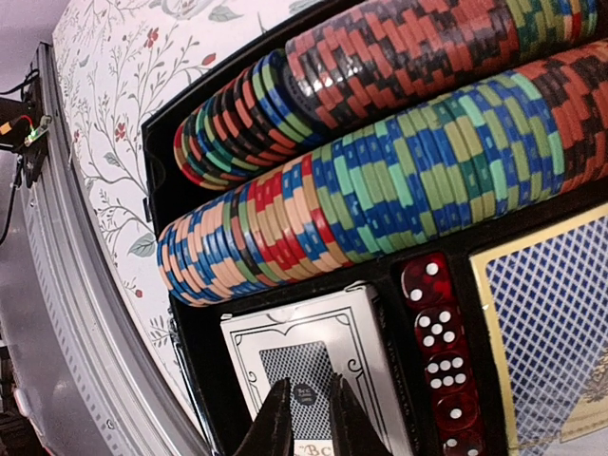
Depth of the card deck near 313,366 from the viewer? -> Estimated at 10.6 centimetres.
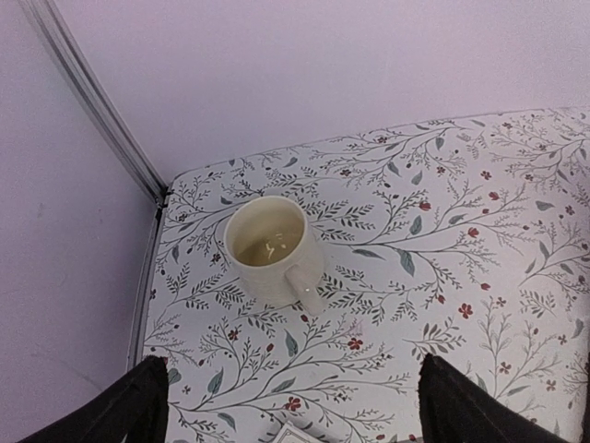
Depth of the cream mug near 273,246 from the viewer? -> Estimated at 38.4 centimetres.
